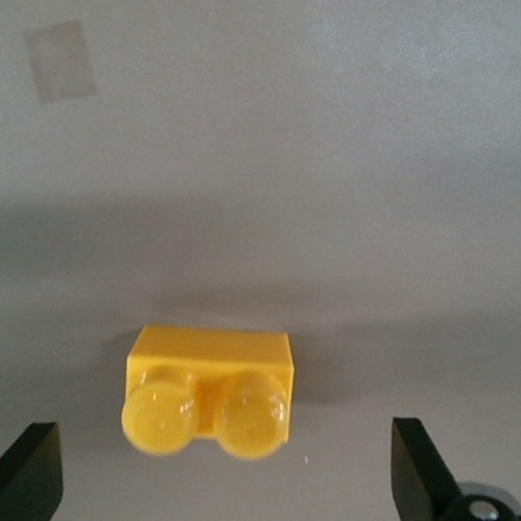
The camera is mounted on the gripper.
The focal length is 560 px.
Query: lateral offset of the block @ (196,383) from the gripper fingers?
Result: 0.015 metres to the left
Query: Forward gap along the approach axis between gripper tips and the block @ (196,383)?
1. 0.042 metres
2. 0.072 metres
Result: 1. 0.042 metres
